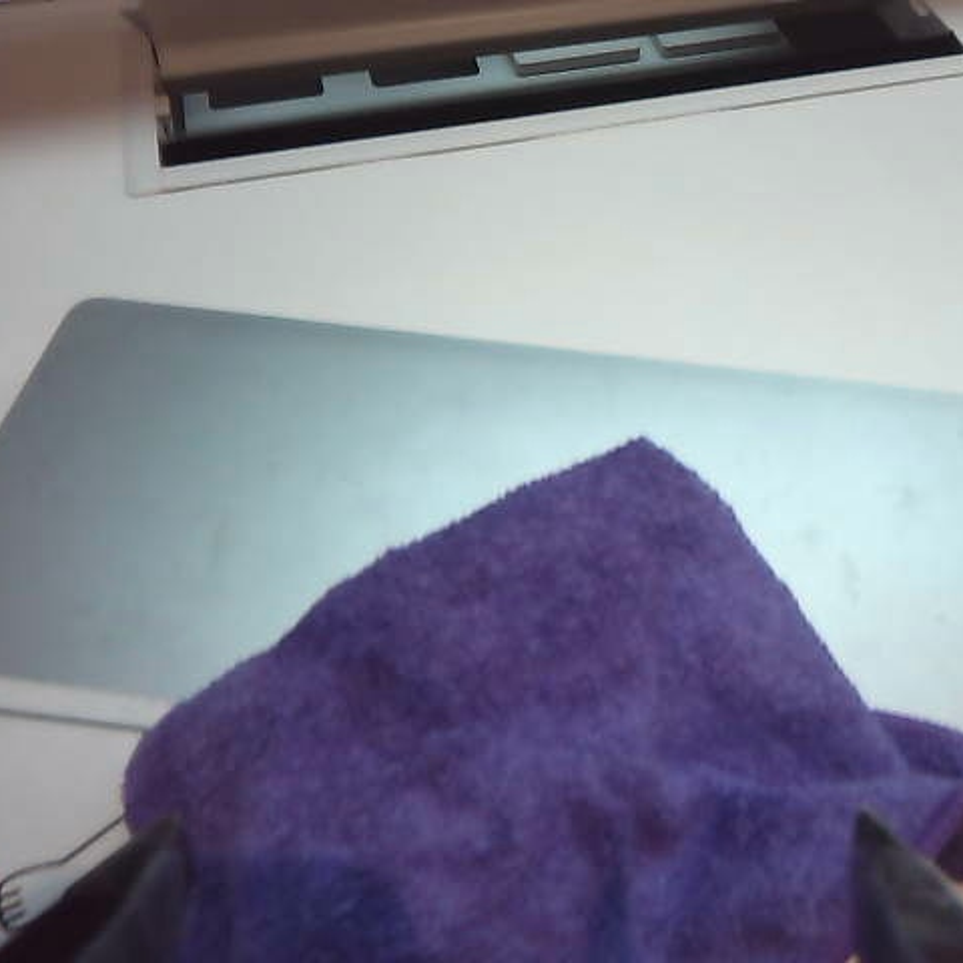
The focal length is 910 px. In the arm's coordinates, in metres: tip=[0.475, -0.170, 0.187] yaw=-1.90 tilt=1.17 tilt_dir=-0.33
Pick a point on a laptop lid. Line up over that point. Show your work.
Laptop lid: at (247, 482)
Going straight down, the gripper lands: below the picture
Offset right in the picture ≈ -0.096 m
Offset up in the picture ≈ 0.135 m
Picture right, in the arm's axes = (cos(yaw), sin(yaw)) = (cos(-1.90), sin(-1.90)) = (-0.323, -0.946)
Picture up, in the arm's axes = (-sin(yaw), cos(yaw)) = (0.946, -0.323)
Move = offset right · picture right + offset up · picture up = -0.096 · (-0.323, -0.946) + 0.135 · (0.946, -0.323) = (0.159, 0.047) m
New position = tip + move = (0.475, -0.170) + (0.159, 0.047) = (0.634, -0.123) m
Distance to move = √(0.159² + 0.047²) = 0.166 m
Already lined up (within 0.02 m)? 0.166 ≥ 0.02, so no
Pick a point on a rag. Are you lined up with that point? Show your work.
Rag: at (588, 743)
Going straight down, the gripper lands: below the picture
Offset right in the picture ≈ 0.007 m
Offset up in the picture ≈ 0.041 m
Picture right, in the arm's axes = (cos(yaw), sin(yaw)) = (cos(-1.90), sin(-1.90)) = (-0.323, -0.946)
Picture up, in the arm's axes = (-sin(yaw), cos(yaw)) = (0.946, -0.323)
Move = offset right · picture right + offset up · picture up = 0.007 · (-0.323, -0.946) + 0.041 · (0.946, -0.323) = (0.037, -0.020) m
New position = tip + move = (0.475, -0.170) + (0.037, -0.020) = (0.512, -0.190) m
Distance to move = √(0.037² + (-0.020)²) = 0.042 m
Lined up (within 0.02 m)? 0.042 ≥ 0.02, so no
